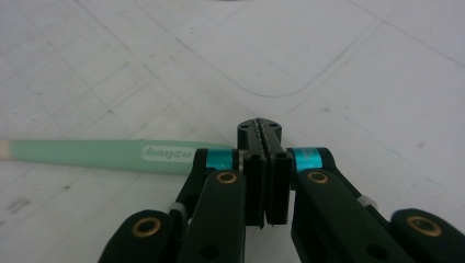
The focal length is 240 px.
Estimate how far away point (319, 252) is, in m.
0.060
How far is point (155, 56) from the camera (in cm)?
13.5
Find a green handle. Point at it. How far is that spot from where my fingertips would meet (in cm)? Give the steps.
Where the fingertips would meet: at (250, 149), depth ≈ 11.2 cm
Green handle: at (103, 153), depth ≈ 10.7 cm
Forward = object depth - fingertip depth = 10.7 - 11.2 = -0.5 cm
Right of the fingertips ≈ -6.7 cm
Down from the fingertips ≈ 0.2 cm
Distance = √(forward² + right² + down²) = √((-0.5)² + (-6.7)² + 0.2²) = 6.7 cm
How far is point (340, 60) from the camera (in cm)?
13.1
